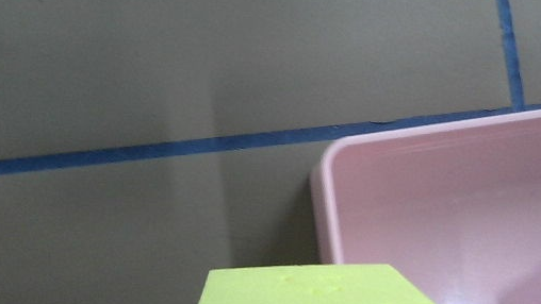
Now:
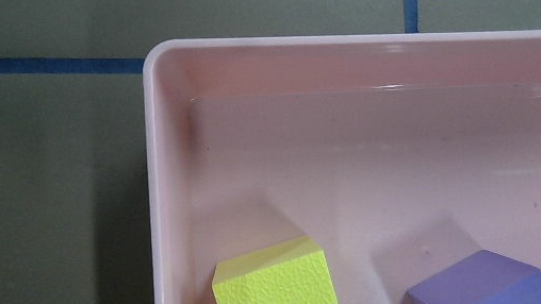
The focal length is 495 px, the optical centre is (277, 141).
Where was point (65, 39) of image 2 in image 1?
[193, 121]
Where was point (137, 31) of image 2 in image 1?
[258, 106]
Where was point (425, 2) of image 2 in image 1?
[523, 49]
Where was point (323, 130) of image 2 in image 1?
[441, 183]
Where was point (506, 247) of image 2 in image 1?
out of view
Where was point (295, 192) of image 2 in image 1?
[421, 245]
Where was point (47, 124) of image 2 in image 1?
[185, 203]
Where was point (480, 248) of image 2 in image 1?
out of view
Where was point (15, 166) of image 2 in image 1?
[159, 245]
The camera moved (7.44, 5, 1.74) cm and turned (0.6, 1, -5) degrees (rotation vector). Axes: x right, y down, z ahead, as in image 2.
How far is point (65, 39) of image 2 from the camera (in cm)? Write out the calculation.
Same point in image 1: (193, 121)
Lens distortion: small
With the camera's turn undone = (193, 121) rotated by (-0.6, -1, 5) degrees = (186, 118)
Parallax in x = 186 - 65 = 121 px
Pixels from centre = 186 - 277 = -91 px
Depth = (focal length · move right - pixels from centre · move ahead) / parallax = (495 · 7.44 - (-91) · 1.74) / 121 = (3682.8 - (-158.34)) / 121 = 3841.14 / 121 = 31.7 cm
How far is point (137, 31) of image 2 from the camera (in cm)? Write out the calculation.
Same point in image 1: (258, 106)
Lens distortion: small
With the camera's turn undone = (258, 106) rotated by (-0.6, -1, 5) degrees = (252, 109)
Parallax in x = 252 - 137 = 115 px
Pixels from centre = 252 - 277 = -25 px
Depth = (focal length · move right - pixels from centre · move ahead) / parallax = (495 · 7.44 - (-25) · 1.74) / 115 = (3682.8 - (-43.5)) / 115 = 3726.3 / 115 = 32.4 cm
